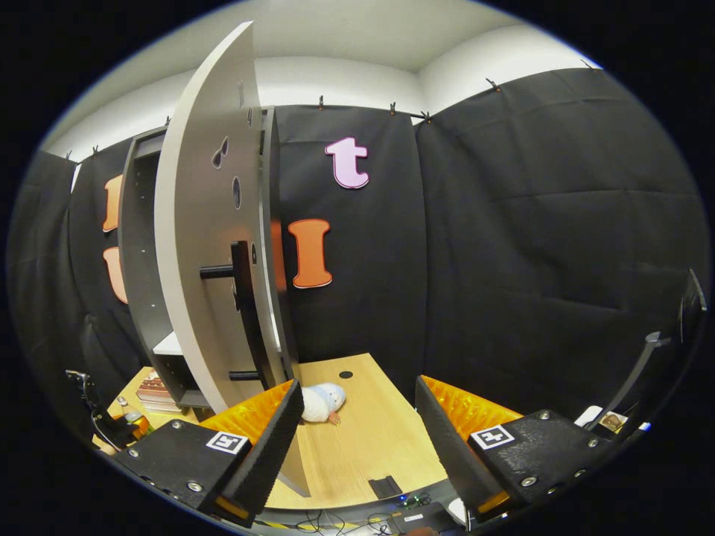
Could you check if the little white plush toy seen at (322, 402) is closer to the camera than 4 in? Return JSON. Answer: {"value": false}
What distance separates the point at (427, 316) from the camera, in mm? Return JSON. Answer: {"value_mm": 469}
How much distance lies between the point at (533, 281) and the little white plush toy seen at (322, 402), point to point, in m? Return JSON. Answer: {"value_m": 0.326}
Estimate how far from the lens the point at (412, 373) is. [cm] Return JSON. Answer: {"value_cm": 47.9}
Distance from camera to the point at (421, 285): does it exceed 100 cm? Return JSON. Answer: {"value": false}
